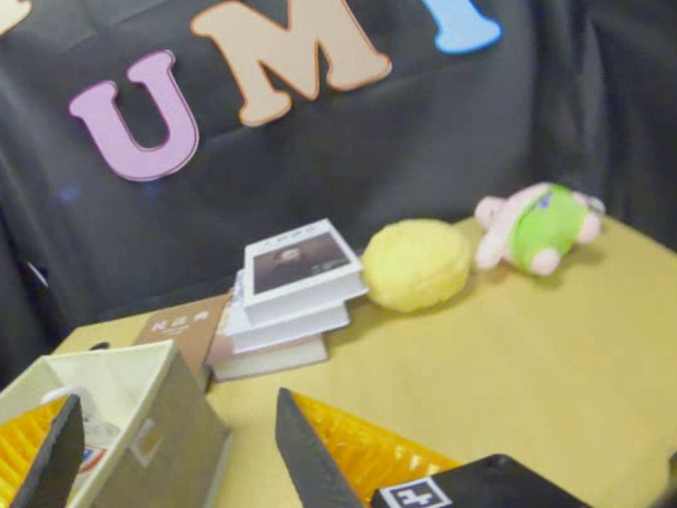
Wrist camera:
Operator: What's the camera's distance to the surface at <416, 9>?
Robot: 0.858 m.
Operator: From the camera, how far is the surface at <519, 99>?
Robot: 0.939 m.
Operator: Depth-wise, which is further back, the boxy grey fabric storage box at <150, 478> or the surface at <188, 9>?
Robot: The surface at <188, 9>.
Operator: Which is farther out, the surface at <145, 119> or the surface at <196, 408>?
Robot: The surface at <145, 119>.
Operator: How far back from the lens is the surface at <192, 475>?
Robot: 0.336 m.
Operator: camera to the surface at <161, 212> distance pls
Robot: 1.006 m.
